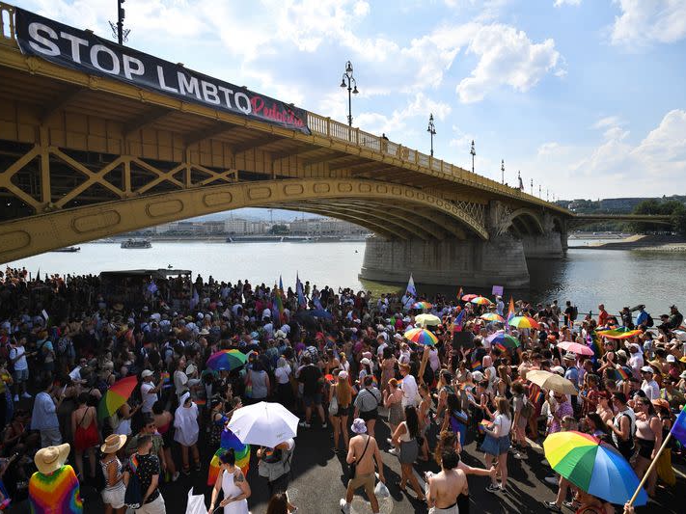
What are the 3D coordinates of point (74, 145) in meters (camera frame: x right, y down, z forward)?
(-6.88, -2.87, 10.30)

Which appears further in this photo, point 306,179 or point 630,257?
point 630,257

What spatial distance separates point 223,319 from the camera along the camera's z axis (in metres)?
12.7

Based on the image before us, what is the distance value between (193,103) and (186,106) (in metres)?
0.20

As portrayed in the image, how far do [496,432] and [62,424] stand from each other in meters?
6.34

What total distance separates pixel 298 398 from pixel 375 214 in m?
24.9

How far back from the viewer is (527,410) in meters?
6.69

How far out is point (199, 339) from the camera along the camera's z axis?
10.1m

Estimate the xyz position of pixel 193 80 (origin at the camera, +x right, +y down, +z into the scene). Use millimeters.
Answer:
(-3952, -4673, 10610)

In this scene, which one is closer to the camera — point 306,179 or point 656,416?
point 656,416

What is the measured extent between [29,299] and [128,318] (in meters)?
6.79

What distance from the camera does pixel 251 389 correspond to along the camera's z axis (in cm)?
759

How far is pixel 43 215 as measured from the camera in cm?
912

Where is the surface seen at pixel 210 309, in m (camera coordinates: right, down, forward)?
(-4.89, 1.93, 14.86)

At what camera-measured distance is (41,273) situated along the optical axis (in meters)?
48.0

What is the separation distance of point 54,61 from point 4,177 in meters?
2.70

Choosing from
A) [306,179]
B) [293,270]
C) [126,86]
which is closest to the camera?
[126,86]

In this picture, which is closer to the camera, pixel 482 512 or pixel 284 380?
pixel 482 512

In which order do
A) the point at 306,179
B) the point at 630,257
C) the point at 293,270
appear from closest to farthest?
1. the point at 306,179
2. the point at 293,270
3. the point at 630,257

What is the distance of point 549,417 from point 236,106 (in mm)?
10949

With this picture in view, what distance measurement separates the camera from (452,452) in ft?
13.7

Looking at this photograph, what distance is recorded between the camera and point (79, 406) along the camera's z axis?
5.74 metres

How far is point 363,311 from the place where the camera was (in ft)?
57.9
